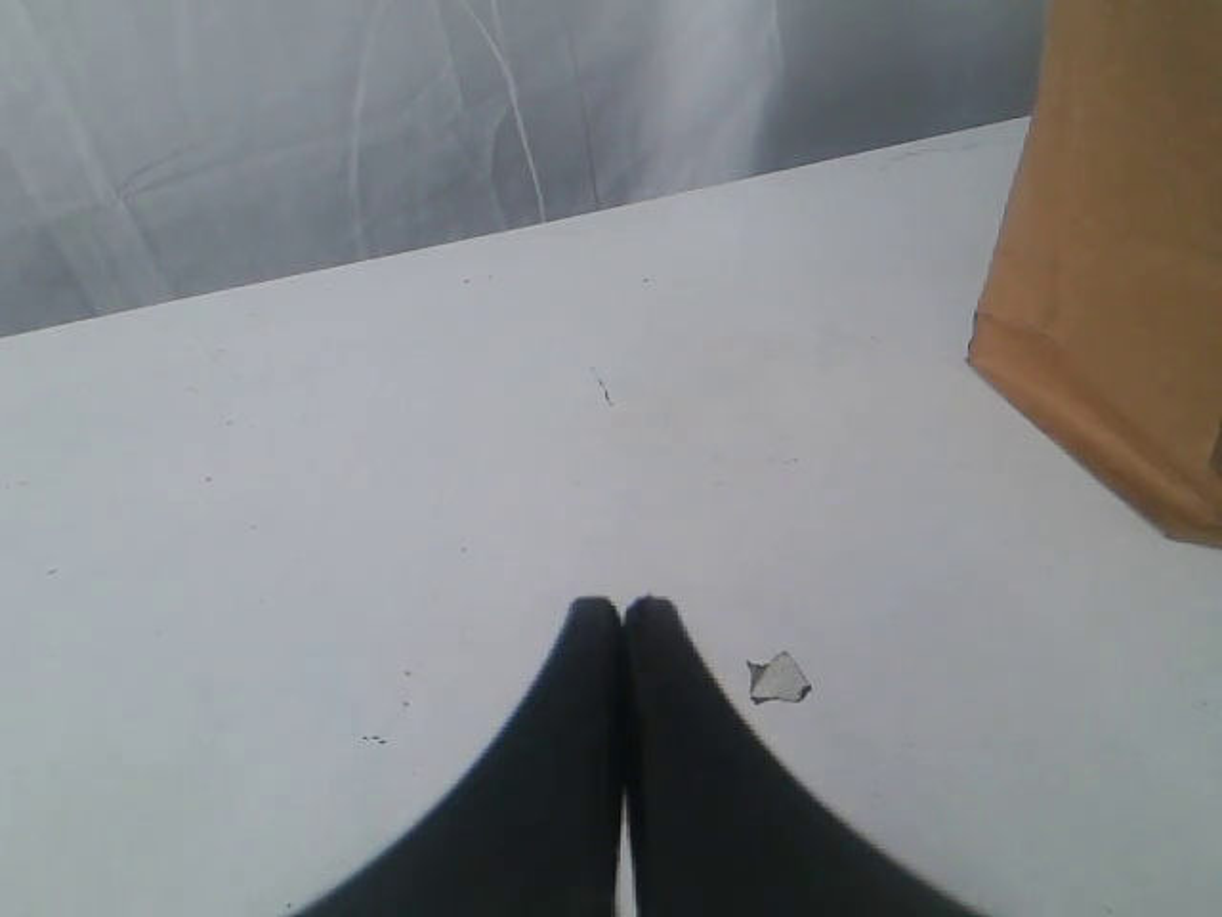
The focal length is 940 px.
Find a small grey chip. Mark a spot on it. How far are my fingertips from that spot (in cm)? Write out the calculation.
Where the fingertips would meet: pixel (622, 666), depth: about 12.0 cm
Small grey chip: pixel (781, 679), depth: about 32.6 cm
Forward = object depth - fingertip depth = 32.6 - 12.0 = 20.6 cm
Right of the fingertips: about 5.8 cm
Down from the fingertips: about 5.9 cm
Straight-line distance = sqrt(forward^2 + right^2 + down^2) = sqrt(20.6^2 + 5.8^2 + 5.9^2) = 22.2 cm
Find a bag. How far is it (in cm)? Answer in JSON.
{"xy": [1127, 285], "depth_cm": 33.7}
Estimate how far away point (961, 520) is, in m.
0.379
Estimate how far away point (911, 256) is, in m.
0.578
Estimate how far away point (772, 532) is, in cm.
38.8
